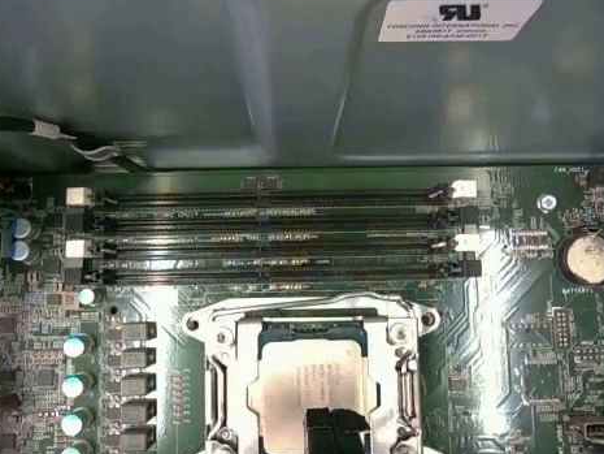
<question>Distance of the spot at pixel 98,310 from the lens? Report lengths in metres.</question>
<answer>0.205</answer>
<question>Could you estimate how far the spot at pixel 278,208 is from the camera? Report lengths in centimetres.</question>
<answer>21.0</answer>
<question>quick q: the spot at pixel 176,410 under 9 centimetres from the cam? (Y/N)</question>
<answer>N</answer>
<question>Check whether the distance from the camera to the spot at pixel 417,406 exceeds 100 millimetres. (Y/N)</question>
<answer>Y</answer>
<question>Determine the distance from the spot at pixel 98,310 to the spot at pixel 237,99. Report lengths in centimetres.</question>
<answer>10.9</answer>
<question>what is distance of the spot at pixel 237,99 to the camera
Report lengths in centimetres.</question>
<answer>15.0</answer>
